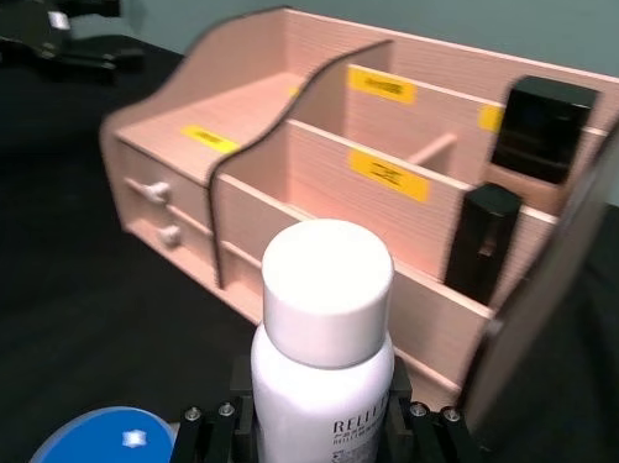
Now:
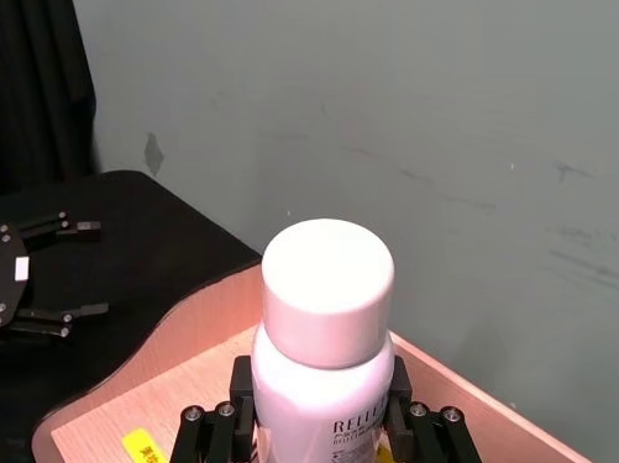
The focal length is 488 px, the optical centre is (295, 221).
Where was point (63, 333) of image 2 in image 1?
[109, 66]
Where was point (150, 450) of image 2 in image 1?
[206, 134]
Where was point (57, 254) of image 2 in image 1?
[63, 90]
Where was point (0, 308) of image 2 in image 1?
[47, 45]
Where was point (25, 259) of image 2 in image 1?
[58, 14]
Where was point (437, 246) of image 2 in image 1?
[426, 10]
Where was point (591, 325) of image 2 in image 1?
[560, 39]
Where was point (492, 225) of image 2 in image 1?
out of view
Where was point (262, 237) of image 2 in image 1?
hidden
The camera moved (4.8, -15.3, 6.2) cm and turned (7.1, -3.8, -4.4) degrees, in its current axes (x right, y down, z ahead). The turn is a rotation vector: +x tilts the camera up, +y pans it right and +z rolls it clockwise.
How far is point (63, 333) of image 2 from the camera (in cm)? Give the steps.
Match in image 1: (109, 66)
Lens distortion: small
Corrected for the turn = (109, 66) rotated by (-7.1, 3.8, 4.4) degrees = (160, 121)
Disparity in y = 121 - 333 = -212 px
Pixels from centre = 121 - 221 = -100 px
Depth = (focal length × move down - pixels from centre × move ahead) / disparity = (488 × (-15.3) - (-100) × 6.2) / (-212) = (-7466.4 - (-620)) / (-212) = -6846.4 / (-212) = 32.3 cm
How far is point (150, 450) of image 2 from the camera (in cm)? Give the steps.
Match in image 1: (206, 134)
Lens distortion: small
Corrected for the turn = (206, 134) rotated by (-7.1, 3.8, 4.4) degrees = (245, 191)
Disparity in y = 191 - 450 = -259 px
Pixels from centre = 191 - 221 = -30 px
Depth = (focal length × move down - pixels from centre × move ahead) / disparity = (488 × (-15.3) - (-30) × 6.2) / (-259) = (-7466.4 - (-186)) / (-259) = -7280.4 / (-259) = 28.1 cm
